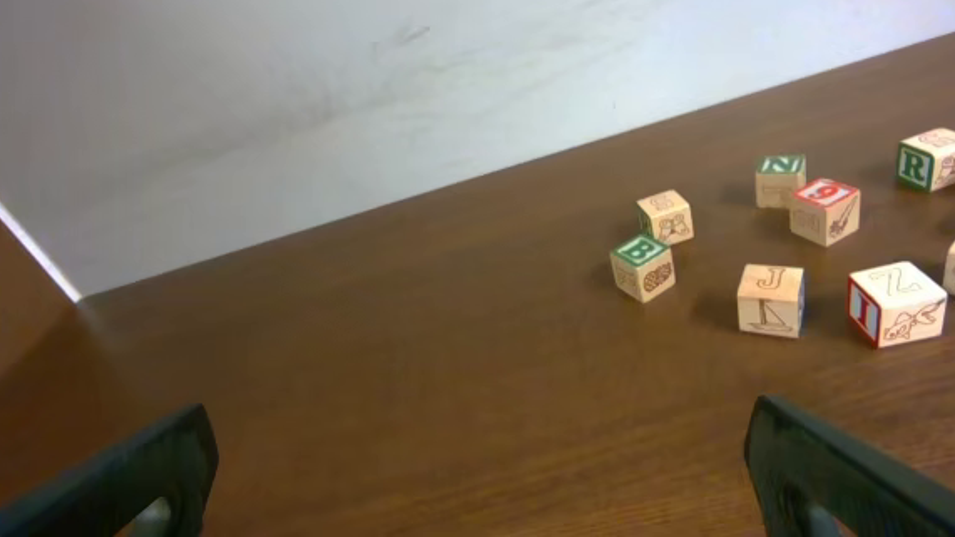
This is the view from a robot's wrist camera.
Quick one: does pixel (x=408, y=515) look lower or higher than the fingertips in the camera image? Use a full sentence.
In the camera image, pixel (x=408, y=515) appears lower than the fingertips.
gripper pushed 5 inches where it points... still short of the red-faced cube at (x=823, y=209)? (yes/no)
Yes
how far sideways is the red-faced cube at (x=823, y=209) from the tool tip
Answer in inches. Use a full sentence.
Centering the tool tip on the red-faced cube at (x=823, y=209) calls for a sideways translation of 8.6 inches to the right.
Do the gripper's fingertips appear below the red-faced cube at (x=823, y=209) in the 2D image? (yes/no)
Yes.
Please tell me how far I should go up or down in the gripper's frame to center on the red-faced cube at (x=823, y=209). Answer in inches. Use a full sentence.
The up/down move of the end effector in its own frame that lines it up with the red-faced cube at (x=823, y=209) is 2.6 inches down.
